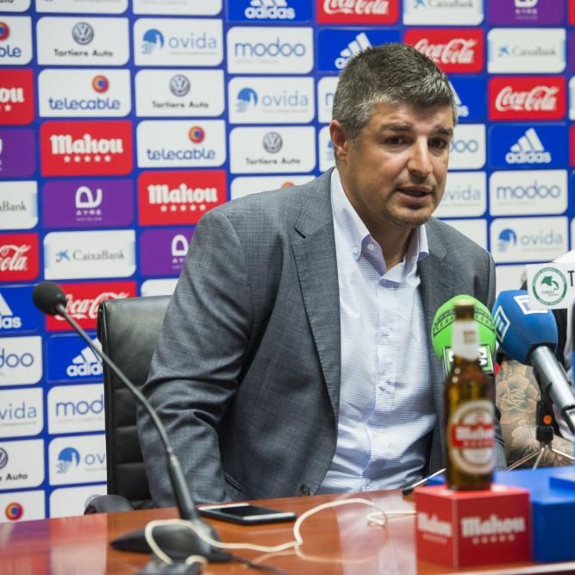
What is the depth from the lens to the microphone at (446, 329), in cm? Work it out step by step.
Edges: (450, 298), (449, 370)
True size across the line of sight: about 9.3 cm
Size in pixels = sqrt((450 - 449)^2 + (370 - 298)^2) = 72 px
Focal length: about 2550 px
Depth = focal length * true size / size in pixels = 2550 * 9.3 / 72 = 329.4 cm
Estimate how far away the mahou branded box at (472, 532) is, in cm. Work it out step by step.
Edges: (414, 527), (531, 527)
True size across the line of sight: about 13.3 cm
Size in pixels = 531 - 414 = 117 px
Depth = focal length * true size / size in pixels = 2550 * 13.3 / 117 = 289.9 cm
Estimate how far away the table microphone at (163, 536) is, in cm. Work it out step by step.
Edges: (39, 283), (174, 559)
True size across the line of sight: about 35.7 cm
Size in pixels = sqrt((174 - 39)^2 + (559 - 283)^2) = 307 px
Depth = focal length * true size / size in pixels = 2550 * 35.7 / 307 = 296.5 cm
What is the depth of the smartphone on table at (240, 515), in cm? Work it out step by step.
Edges: (199, 514), (295, 514)
True size across the line of sight: about 11.8 cm
Size in pixels = 295 - 199 = 96 px
Depth = focal length * true size / size in pixels = 2550 * 11.8 / 96 = 313.4 cm
